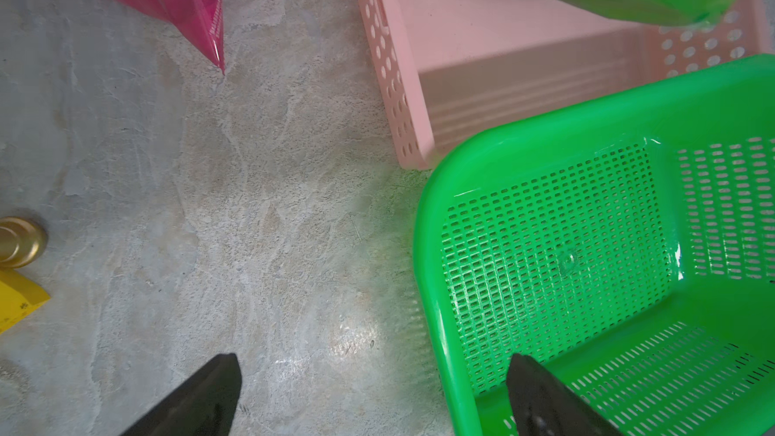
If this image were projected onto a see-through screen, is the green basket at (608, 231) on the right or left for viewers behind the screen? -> left
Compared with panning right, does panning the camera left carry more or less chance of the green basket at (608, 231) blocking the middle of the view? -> less
